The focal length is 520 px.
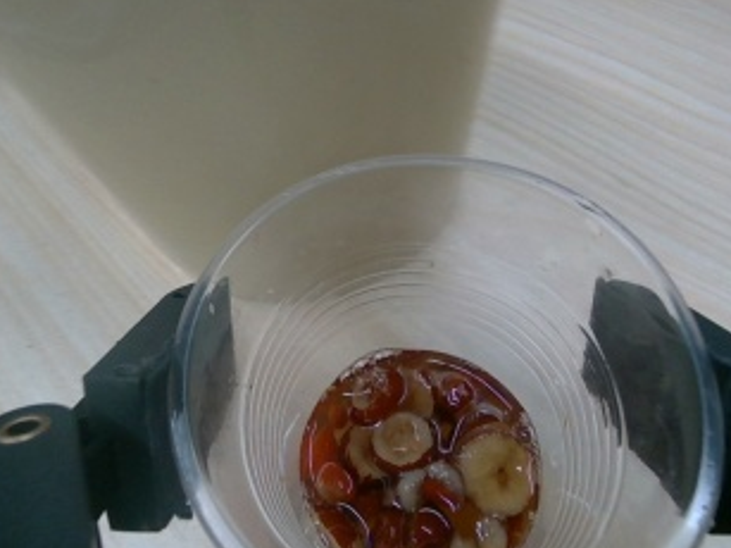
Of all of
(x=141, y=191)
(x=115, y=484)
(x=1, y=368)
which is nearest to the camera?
(x=115, y=484)

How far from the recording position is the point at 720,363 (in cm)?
7.0

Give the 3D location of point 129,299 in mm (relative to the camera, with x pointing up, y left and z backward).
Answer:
(-9, 87, -190)

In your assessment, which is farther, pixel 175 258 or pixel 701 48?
pixel 701 48

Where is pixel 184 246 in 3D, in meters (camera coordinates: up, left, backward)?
(0.010, 0.063, -0.179)

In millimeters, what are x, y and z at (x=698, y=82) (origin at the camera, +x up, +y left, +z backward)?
(88, -154, -237)

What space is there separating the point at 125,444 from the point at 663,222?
199 millimetres

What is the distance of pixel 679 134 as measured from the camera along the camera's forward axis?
0.221 meters

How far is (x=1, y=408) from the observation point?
17.0 cm

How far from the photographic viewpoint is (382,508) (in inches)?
3.30

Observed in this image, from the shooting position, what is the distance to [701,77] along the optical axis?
239mm

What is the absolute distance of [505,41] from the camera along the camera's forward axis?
26.0cm

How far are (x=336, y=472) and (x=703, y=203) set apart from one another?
0.188m

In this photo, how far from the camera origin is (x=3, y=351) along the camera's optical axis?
0.181 meters

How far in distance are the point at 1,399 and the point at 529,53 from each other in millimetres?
265

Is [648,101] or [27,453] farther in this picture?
[648,101]

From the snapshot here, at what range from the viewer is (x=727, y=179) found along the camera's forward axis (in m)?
0.206

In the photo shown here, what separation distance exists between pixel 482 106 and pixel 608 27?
0.294 feet

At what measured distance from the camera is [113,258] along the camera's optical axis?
7.89 inches

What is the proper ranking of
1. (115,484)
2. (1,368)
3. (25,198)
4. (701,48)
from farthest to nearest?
1. (701,48)
2. (25,198)
3. (1,368)
4. (115,484)

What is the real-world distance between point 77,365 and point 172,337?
0.125 m

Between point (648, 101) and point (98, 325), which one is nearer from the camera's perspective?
point (98, 325)

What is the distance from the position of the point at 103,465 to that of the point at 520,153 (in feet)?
0.648
